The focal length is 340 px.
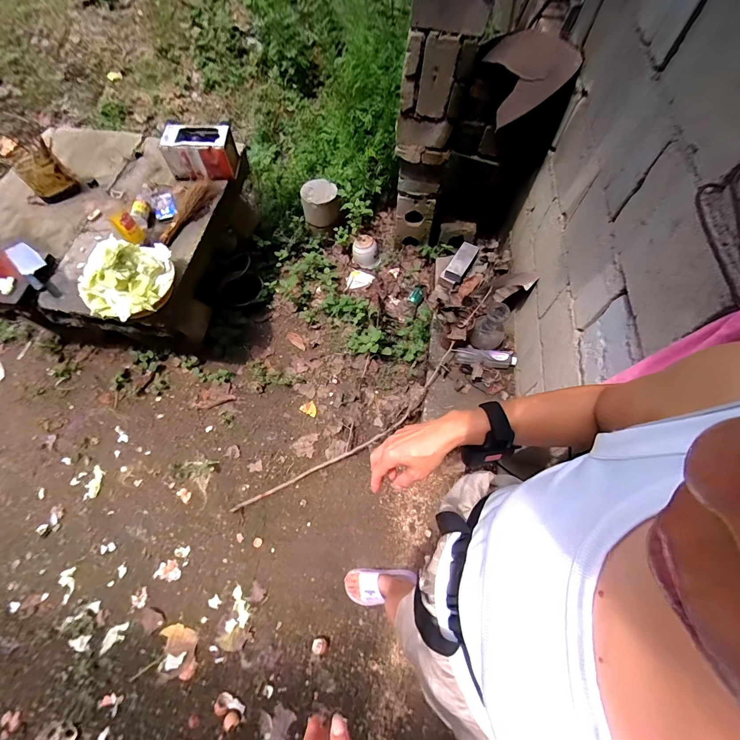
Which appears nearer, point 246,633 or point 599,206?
point 599,206

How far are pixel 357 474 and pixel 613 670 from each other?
1358mm

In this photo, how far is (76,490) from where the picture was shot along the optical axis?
1489 mm

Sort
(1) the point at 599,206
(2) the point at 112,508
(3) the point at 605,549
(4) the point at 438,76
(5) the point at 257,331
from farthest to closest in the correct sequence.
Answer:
(5) the point at 257,331 > (2) the point at 112,508 > (4) the point at 438,76 > (1) the point at 599,206 > (3) the point at 605,549

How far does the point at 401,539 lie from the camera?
139.5cm

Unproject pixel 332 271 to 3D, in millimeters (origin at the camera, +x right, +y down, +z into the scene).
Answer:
(-217, -569, 1984)

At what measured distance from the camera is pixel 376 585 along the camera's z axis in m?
1.24

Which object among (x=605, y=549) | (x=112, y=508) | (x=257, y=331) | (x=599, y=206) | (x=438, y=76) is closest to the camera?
(x=605, y=549)

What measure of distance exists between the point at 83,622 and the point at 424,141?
92.62 inches

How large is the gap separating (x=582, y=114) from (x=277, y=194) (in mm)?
1688

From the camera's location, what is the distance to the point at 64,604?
1.29 m

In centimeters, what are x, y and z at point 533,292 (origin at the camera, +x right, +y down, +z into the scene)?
(65.0, -30.7, 135.8)

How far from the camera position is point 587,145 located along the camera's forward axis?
102.5 centimetres

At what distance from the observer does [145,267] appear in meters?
1.17

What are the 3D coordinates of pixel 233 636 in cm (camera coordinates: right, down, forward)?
(-50.1, 97.5, 125.2)

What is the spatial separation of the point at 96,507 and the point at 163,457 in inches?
12.42

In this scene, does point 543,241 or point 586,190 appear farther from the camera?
point 543,241

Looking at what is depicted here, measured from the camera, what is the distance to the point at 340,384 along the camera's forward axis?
5.583 ft

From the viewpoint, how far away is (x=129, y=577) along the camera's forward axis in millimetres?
1336

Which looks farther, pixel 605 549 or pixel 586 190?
pixel 586 190

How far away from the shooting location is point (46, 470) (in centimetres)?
152.0

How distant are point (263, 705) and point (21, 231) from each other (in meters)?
2.04

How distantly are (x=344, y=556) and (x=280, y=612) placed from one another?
0.30m
